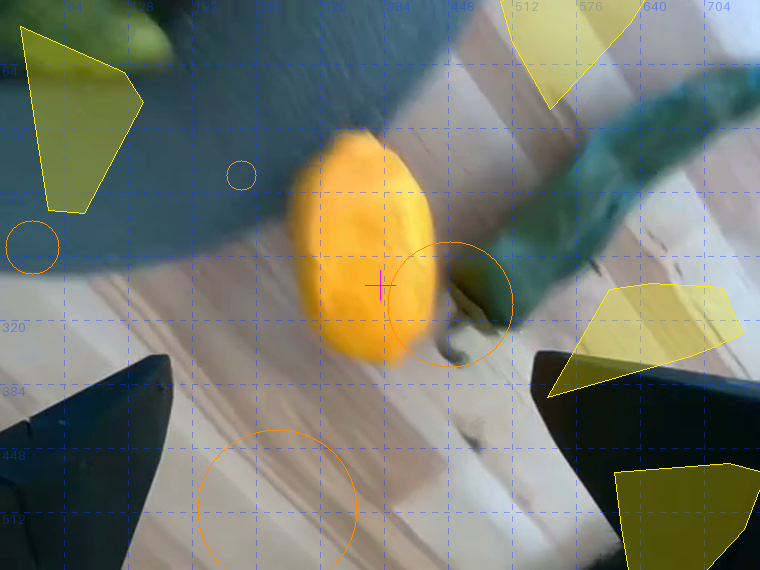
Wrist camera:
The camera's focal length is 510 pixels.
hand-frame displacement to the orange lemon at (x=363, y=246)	right: 0.6 cm, up: 1.3 cm, forward: 5.4 cm
